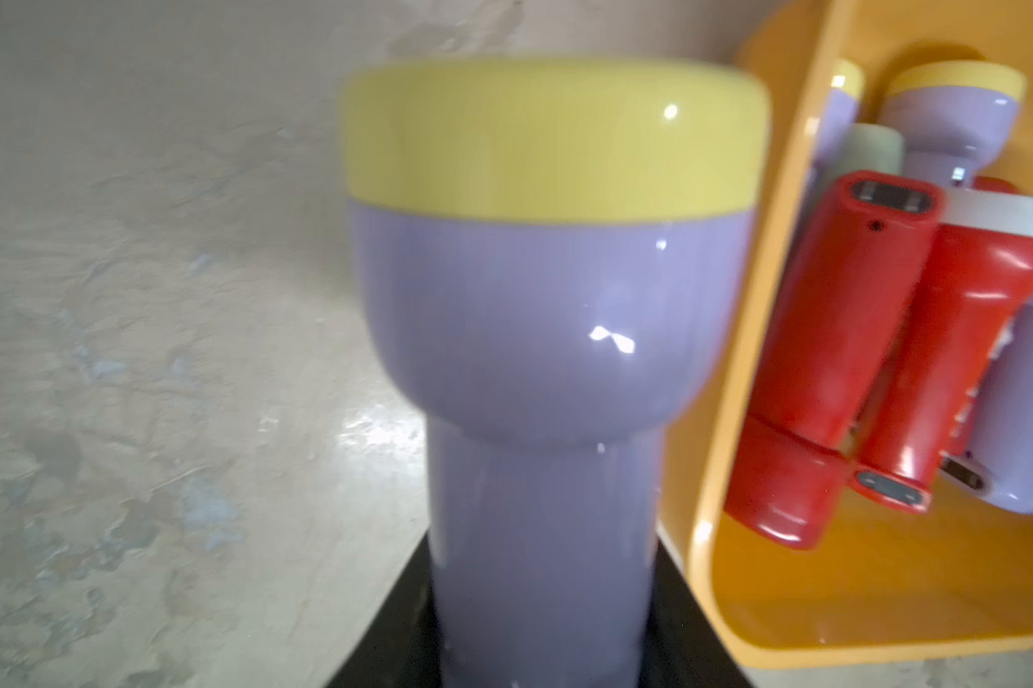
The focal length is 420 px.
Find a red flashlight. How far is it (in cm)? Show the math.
Location: (851, 277)
Opposite edges: (759, 533), (888, 175)
Size in pixels = √((888 − 759)² + (533 − 175)²) = 381 px
Actual size ≈ 12.3 cm
Depth = focal length × actual size ÷ size in pixels = 420 × 12.3 ÷ 381 = 13.6 cm
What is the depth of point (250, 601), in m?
0.172
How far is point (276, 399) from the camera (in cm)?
16.2
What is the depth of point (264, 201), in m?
0.151
